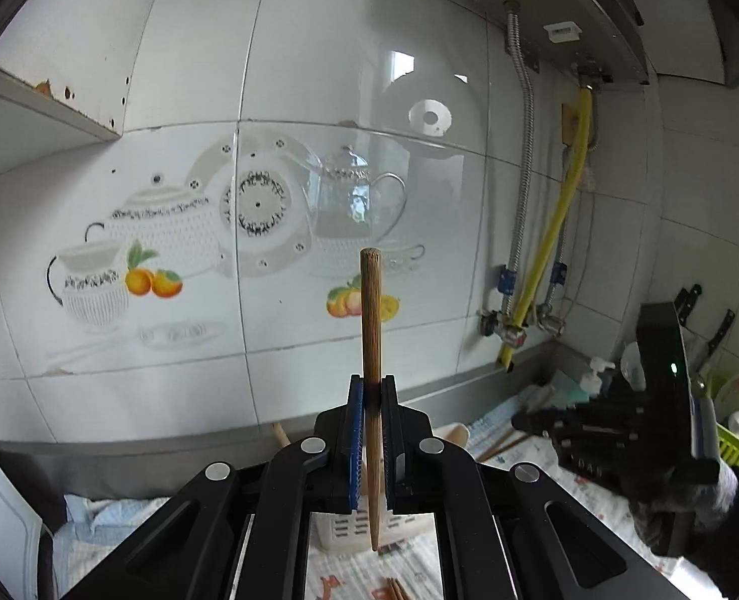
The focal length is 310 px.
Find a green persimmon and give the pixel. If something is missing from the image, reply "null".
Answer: null
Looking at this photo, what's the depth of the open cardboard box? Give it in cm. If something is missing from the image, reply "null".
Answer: null
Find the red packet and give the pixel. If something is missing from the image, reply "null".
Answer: null
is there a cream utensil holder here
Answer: Yes
